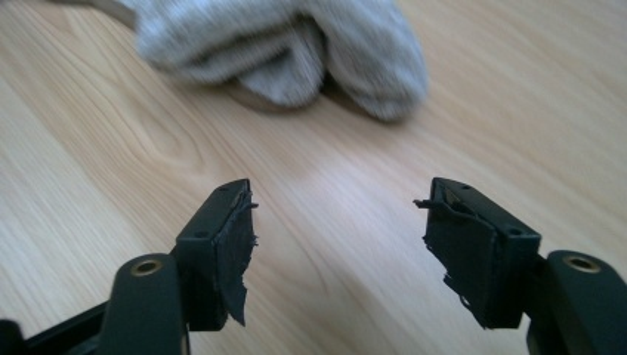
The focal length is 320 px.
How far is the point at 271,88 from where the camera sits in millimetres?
158

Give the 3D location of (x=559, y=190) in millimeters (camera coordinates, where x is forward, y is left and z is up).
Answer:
(166, -129, -7)

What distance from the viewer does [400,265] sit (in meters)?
0.14

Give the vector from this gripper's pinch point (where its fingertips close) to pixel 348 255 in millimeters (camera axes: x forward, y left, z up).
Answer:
(22, -6, -26)

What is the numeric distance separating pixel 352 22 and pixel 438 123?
0.244 feet

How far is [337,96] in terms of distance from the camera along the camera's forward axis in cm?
17.8

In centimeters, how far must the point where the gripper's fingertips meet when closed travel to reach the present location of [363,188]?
4.2

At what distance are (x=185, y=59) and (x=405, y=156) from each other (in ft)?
0.38

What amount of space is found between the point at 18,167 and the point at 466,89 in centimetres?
23.1

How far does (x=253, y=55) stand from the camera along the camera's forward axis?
15.0cm

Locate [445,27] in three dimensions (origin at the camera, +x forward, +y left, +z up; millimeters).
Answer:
(222, -93, 104)

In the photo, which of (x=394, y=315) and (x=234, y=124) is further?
(x=234, y=124)

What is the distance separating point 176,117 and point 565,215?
0.651 ft

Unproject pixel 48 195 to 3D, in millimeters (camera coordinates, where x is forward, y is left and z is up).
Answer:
(131, 109, -8)

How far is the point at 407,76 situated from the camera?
157 mm

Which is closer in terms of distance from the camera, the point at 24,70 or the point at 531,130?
the point at 24,70

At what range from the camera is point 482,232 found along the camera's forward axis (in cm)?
7.2

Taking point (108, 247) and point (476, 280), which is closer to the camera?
point (476, 280)

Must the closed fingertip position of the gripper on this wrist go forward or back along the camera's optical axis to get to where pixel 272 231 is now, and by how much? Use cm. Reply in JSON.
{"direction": "forward", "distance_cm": 2.3}

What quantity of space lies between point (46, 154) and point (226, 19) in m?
0.10

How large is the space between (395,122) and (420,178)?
3.5cm

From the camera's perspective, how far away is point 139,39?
0.14 meters

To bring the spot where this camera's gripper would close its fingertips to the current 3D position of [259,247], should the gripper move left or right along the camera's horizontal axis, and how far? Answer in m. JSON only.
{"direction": "left", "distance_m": 0.031}

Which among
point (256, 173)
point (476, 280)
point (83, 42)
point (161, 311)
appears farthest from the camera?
point (83, 42)

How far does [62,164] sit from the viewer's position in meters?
0.14

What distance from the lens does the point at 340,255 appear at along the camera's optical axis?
134 millimetres

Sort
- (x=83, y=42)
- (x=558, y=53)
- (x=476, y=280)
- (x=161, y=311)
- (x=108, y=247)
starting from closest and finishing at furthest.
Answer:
(x=161, y=311)
(x=476, y=280)
(x=108, y=247)
(x=83, y=42)
(x=558, y=53)
